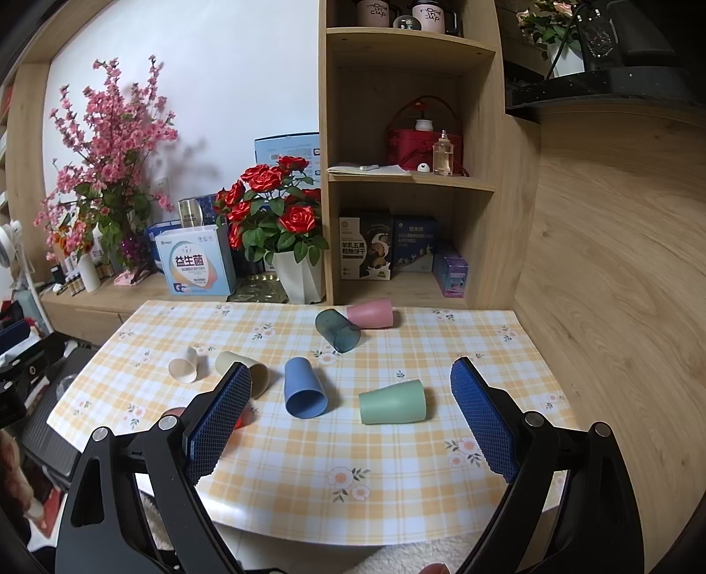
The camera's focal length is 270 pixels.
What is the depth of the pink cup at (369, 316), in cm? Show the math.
Real span ≈ 6.5 cm
Edges: (368, 302), (371, 328)
Span in pixels = √((371 - 368)² + (328 - 302)²) = 26 px
Distance = focal length · real span / span in pixels = 270 · 6.5 / 26 = 67.5 cm
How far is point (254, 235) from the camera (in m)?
0.595
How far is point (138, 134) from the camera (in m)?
0.692
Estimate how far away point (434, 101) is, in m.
0.702
